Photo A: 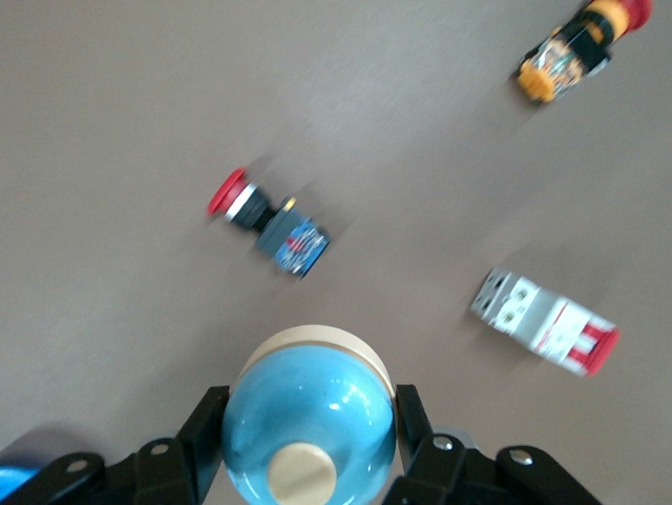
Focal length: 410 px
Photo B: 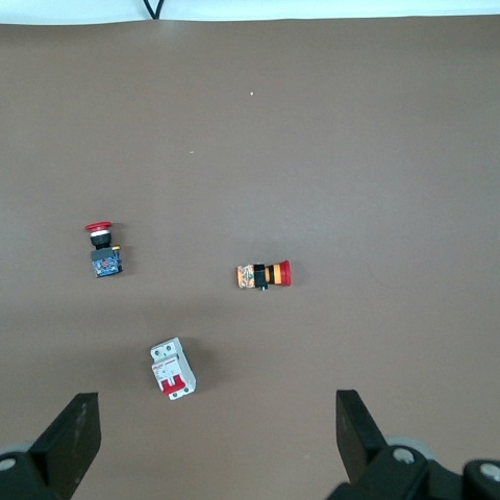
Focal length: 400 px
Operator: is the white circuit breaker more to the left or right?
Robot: left
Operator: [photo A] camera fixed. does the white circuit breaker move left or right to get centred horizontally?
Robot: left
